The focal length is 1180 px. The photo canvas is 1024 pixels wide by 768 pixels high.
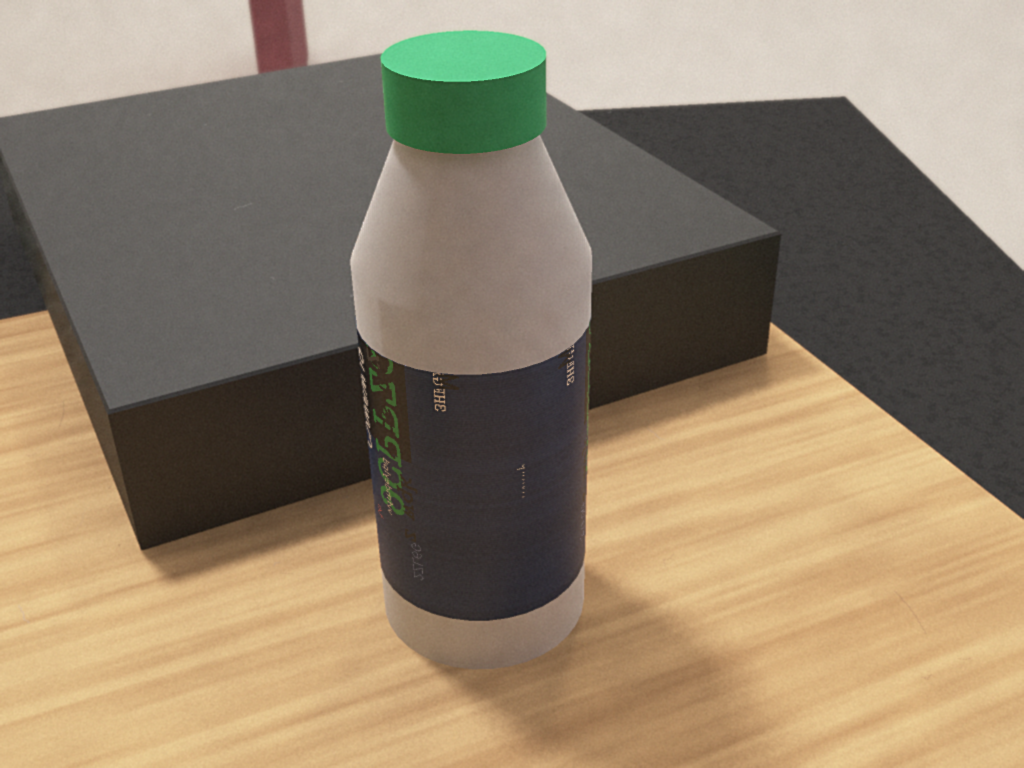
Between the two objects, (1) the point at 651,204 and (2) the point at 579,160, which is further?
(2) the point at 579,160

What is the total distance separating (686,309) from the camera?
348 mm

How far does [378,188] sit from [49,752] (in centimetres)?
13.7

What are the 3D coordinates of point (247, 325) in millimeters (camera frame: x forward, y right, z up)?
(308, -69, 15)

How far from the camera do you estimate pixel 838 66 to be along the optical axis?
10.690 feet

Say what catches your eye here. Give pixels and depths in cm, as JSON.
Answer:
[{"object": "bottle", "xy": [474, 355], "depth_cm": 21.9}]

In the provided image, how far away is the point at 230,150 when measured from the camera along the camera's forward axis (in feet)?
1.350

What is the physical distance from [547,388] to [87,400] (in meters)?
0.165

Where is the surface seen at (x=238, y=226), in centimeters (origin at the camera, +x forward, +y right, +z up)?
(35.9, -8.4, 4.8)

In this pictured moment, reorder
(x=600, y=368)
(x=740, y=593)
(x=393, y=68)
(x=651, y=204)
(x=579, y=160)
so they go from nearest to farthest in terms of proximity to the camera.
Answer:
(x=393, y=68) → (x=740, y=593) → (x=600, y=368) → (x=651, y=204) → (x=579, y=160)

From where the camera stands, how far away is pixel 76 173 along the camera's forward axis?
39.6cm

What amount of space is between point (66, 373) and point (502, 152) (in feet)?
0.709

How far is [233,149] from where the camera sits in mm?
412

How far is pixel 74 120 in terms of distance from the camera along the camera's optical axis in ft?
1.440

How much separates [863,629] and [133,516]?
0.178 m

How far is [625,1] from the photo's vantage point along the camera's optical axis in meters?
3.844

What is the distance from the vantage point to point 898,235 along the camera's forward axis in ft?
1.468

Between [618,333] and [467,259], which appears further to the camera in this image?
[618,333]
